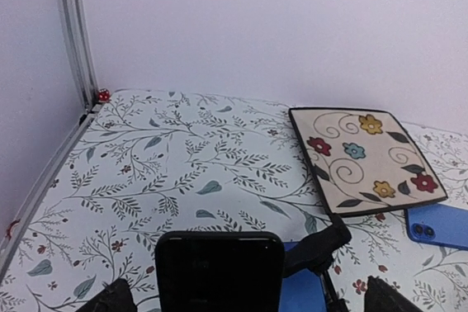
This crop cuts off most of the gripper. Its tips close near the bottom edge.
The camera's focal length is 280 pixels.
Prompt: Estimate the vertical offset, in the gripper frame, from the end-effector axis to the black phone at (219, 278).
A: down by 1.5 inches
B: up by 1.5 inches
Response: A: down by 1.5 inches

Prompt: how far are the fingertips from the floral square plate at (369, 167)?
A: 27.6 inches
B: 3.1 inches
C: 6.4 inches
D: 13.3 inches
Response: D: 13.3 inches

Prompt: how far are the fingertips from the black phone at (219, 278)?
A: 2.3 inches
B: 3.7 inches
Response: A: 2.3 inches

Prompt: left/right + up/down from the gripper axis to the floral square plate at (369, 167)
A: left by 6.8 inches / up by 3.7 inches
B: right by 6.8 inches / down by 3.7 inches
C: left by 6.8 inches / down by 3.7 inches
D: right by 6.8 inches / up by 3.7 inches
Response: B: right by 6.8 inches / down by 3.7 inches

